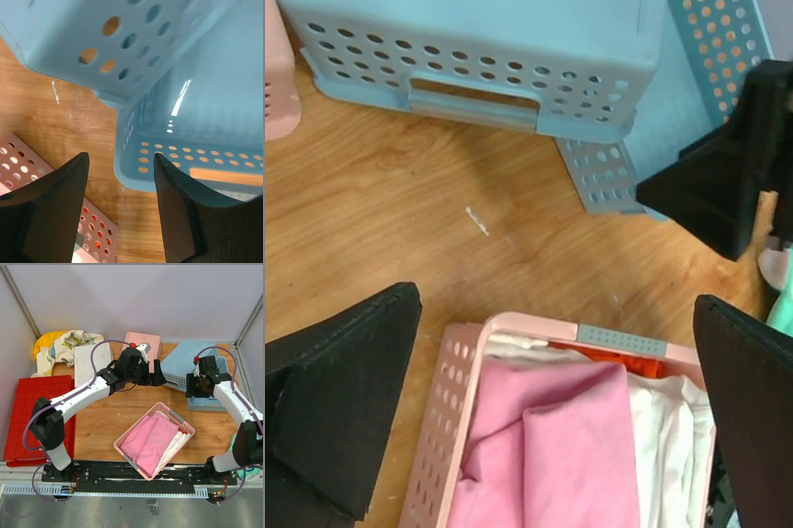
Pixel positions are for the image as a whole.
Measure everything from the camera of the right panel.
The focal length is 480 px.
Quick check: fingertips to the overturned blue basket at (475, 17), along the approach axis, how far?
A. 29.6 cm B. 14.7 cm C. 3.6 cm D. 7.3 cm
B
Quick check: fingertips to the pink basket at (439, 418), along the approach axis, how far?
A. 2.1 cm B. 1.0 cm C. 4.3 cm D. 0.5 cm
A
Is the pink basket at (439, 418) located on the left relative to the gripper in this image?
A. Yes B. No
A
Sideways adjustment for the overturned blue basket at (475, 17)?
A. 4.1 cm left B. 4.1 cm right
A
